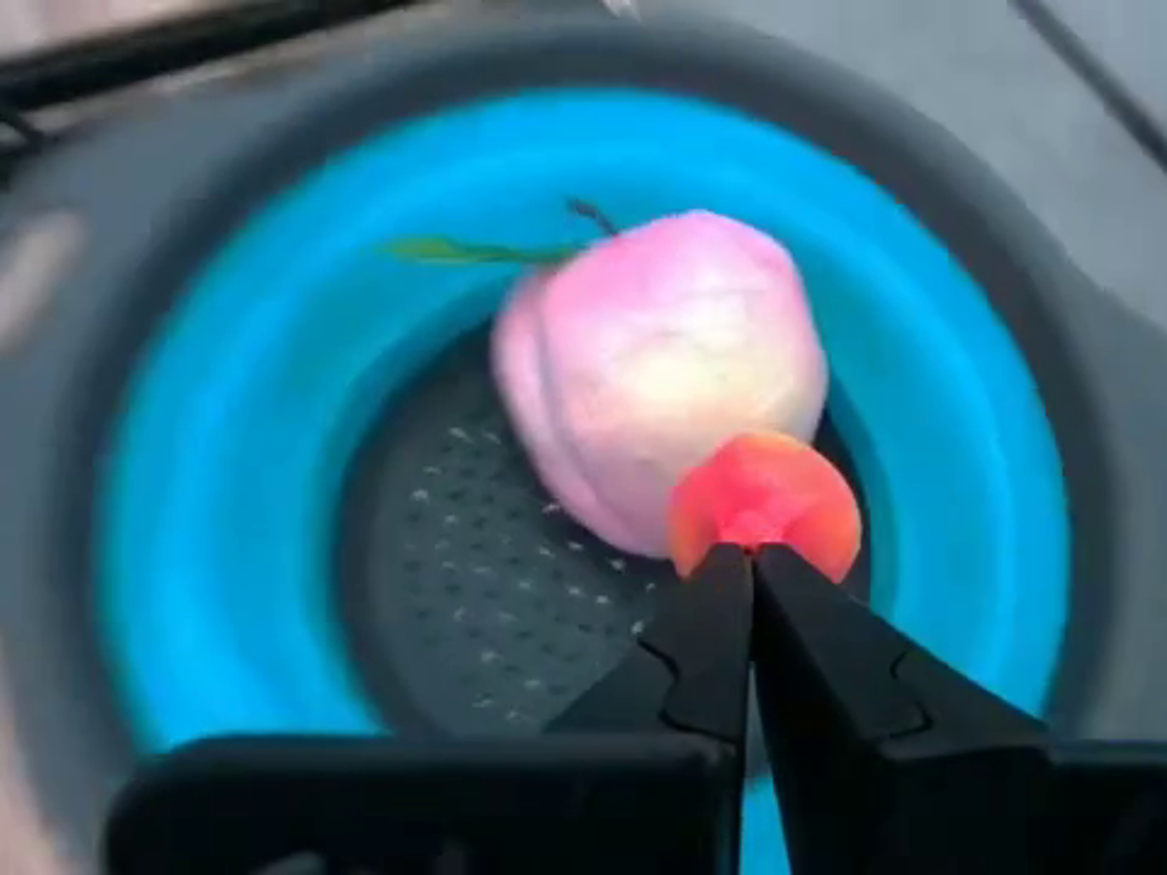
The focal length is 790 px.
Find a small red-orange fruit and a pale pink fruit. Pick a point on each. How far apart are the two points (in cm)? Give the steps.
Small red-orange fruit: pixel (764, 506), depth ~ 11.6 cm
Pale pink fruit: pixel (657, 365), depth ~ 15.5 cm
Difference across the image ~ 3.0 cm
Depth difference = 15.5 - 11.6 = 3.9 cm
Distance = sqrt(difference across the image**2 + depth difference**2) = sqrt(3.0**2 + 3.9**2) = 4.9 cm
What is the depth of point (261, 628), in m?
0.155
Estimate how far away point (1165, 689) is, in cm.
13.3
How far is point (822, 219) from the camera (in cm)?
18.6
